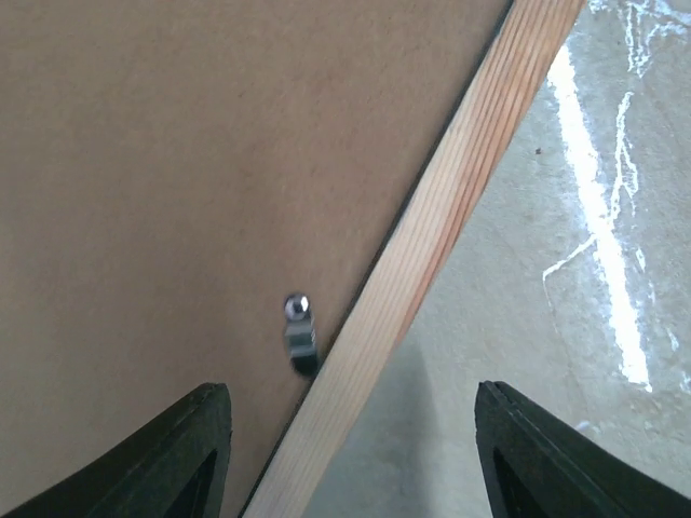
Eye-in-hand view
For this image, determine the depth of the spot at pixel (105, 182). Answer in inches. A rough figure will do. 5 in
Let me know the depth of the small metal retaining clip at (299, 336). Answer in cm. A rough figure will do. 13 cm
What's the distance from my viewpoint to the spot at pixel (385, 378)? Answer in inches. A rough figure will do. 5 in
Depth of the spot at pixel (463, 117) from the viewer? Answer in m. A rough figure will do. 0.12 m
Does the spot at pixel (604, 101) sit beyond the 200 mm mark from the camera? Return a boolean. false
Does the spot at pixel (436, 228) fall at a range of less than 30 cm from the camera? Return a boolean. true
